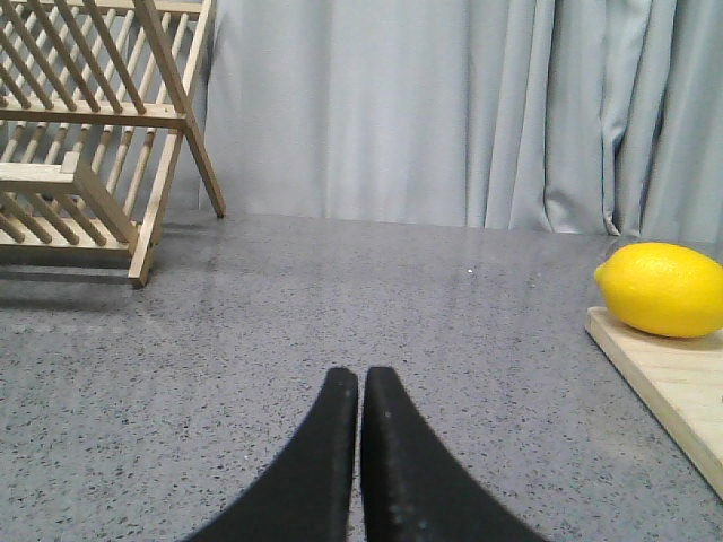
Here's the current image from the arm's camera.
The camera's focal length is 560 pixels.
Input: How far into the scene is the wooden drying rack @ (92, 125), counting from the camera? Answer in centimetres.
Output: 58.5 cm
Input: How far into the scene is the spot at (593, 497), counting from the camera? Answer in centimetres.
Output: 25.4 cm
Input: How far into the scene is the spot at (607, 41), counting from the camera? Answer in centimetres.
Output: 67.9 cm
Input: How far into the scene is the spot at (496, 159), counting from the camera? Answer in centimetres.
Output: 74.4 cm
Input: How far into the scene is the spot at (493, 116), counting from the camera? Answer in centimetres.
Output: 73.6 cm
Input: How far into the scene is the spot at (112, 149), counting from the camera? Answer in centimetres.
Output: 58.9 cm
